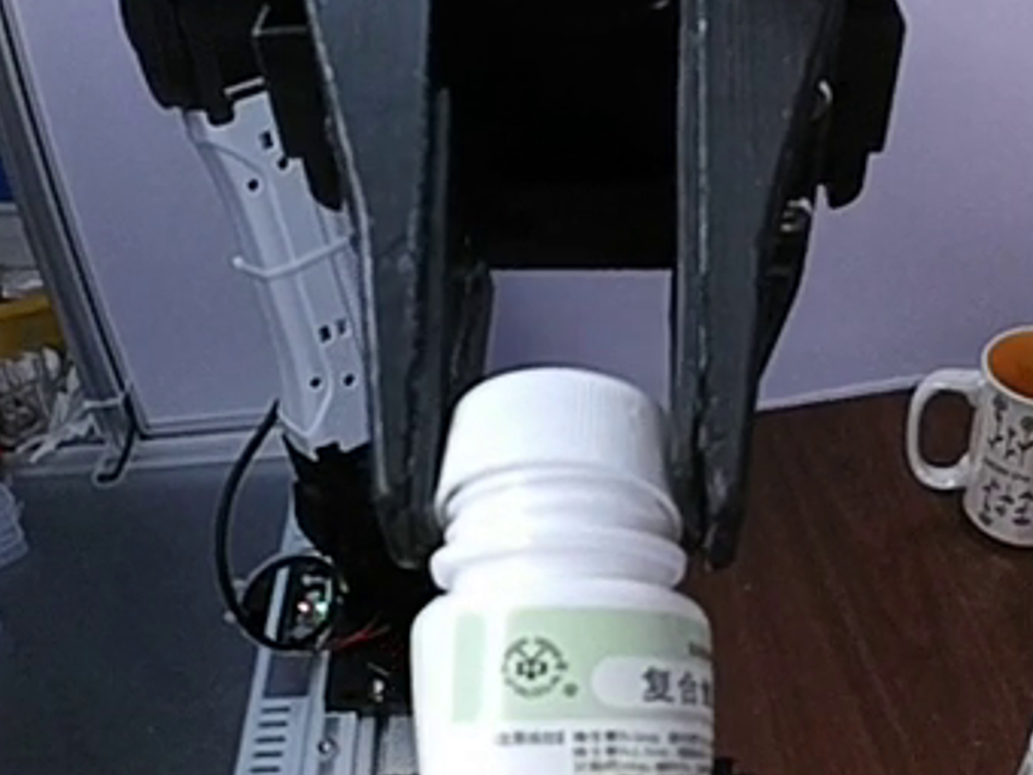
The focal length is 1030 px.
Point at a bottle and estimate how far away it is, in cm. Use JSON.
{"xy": [560, 664], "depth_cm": 8.3}
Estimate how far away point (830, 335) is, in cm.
82.3
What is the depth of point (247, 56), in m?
0.463
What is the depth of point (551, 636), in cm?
8.4
